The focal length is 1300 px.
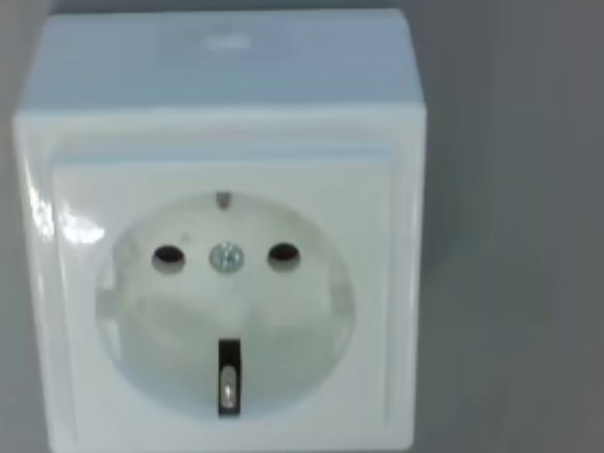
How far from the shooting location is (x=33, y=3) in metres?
0.233

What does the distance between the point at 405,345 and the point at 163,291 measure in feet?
0.137

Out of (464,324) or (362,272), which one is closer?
(362,272)

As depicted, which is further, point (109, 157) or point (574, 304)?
point (574, 304)

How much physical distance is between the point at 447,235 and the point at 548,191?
0.020 metres

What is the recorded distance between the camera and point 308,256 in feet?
0.707

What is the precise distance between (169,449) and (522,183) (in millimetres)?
85

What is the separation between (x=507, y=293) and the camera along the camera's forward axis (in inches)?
10.24

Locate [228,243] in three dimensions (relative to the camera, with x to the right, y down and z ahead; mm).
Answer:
(-12, 3, 215)

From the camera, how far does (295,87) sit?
202 mm

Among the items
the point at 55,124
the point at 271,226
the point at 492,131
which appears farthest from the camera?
the point at 492,131

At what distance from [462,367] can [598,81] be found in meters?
0.063

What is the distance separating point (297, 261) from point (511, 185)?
0.051m

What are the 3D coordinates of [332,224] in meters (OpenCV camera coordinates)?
(0.004, 0.000, 0.197)

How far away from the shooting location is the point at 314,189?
0.195 m

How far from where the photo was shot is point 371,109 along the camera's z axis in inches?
7.68

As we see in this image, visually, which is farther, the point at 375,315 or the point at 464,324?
the point at 464,324

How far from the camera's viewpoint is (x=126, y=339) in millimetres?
212

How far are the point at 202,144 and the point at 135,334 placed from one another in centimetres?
3.8

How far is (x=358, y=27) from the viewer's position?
227 millimetres

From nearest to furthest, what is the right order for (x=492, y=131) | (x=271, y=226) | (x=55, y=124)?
(x=55, y=124), (x=271, y=226), (x=492, y=131)

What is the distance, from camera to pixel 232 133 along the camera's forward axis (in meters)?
0.194

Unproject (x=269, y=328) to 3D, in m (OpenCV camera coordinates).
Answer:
(-0.005, 0.017, 0.220)
